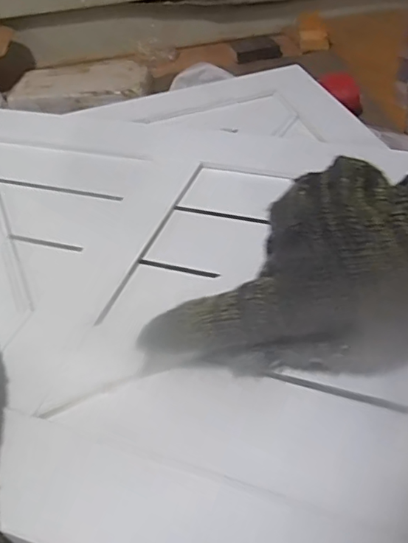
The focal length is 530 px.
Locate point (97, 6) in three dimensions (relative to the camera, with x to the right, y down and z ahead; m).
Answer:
(-0.253, -0.628, 1.176)

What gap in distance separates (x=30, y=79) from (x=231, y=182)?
0.69 metres

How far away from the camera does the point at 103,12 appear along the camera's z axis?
1.19 m

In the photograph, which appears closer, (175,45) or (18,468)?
(18,468)

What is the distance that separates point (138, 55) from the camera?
1096mm

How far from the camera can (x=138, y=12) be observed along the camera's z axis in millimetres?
1188

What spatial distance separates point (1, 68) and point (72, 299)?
45.28 inches

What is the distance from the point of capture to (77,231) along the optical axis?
1.075ft

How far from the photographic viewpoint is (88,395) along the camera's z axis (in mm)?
242

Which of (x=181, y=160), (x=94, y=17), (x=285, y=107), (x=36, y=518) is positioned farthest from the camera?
(x=94, y=17)

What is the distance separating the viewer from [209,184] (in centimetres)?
34.6

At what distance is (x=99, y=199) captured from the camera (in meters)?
0.35

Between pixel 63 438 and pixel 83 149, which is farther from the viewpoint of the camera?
pixel 83 149

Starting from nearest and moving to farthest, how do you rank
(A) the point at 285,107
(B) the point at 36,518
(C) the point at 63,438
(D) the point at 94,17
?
(B) the point at 36,518 → (C) the point at 63,438 → (A) the point at 285,107 → (D) the point at 94,17

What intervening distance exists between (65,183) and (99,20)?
1.01 metres

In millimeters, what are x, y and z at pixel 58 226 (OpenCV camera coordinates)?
(-90, -30, 333)

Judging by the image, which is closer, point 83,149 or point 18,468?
point 18,468

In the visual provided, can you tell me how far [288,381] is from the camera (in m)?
0.24

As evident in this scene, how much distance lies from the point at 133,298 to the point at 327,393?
107mm

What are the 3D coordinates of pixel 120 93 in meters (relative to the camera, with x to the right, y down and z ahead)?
(-0.136, -0.294, 0.832)

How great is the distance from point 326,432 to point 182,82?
705 mm

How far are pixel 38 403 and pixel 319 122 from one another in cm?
29.4

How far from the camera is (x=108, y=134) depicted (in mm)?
398
